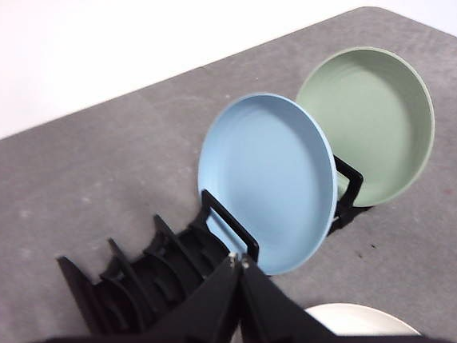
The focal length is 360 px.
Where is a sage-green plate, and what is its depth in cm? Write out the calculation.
Location: (366, 97)
Opposite edges: (337, 52), (411, 183)
Size in the image = sqrt((411 - 337)^2 + (183 - 52)^2) = 150 px
Real size ≈ 18.5 cm
Distance = focal length * real size / size in the image = 360 * 18.5 / 150 = 44.4 cm
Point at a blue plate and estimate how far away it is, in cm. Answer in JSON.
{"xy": [267, 164], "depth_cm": 41.8}
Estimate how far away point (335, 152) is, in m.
0.505
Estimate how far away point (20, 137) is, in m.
0.630
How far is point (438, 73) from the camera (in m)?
0.743
